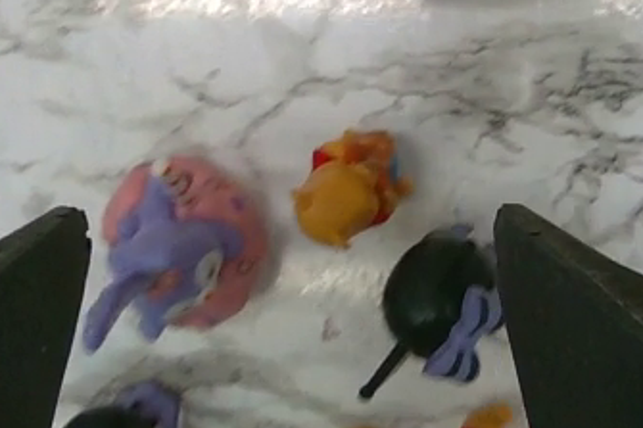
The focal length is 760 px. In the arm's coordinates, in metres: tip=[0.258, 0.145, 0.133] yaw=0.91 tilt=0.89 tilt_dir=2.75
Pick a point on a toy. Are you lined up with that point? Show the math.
Toy: pixel (183, 227)
Where the gripper would land if lowered straight down: (389, 183)
Gap right in the picture ≈ -0.064 m
Gap up in the picture ≈ -0.014 m
Picture right, in the arm's axes = (cos(yaw), sin(yaw)) = (cos(0.91), sin(0.91)) = (0.614, 0.790)
Picture up, in the arm's axes = (-sin(yaw), cos(yaw)) = (-0.790, 0.614)
Move = gap right × picture right + gap up × picture up = -0.064 × (0.614, 0.790) + (-0.014) × (-0.790, 0.614) = (-0.028, -0.059) m
Goal = tip + move = (0.258, 0.145) + (-0.028, -0.059) = (0.230, 0.086) m
Distance to move = √((-0.028)² + (-0.059)²) = 0.065 m
Lined up (within 0.02 m)? 0.065 ≥ 0.02, so no
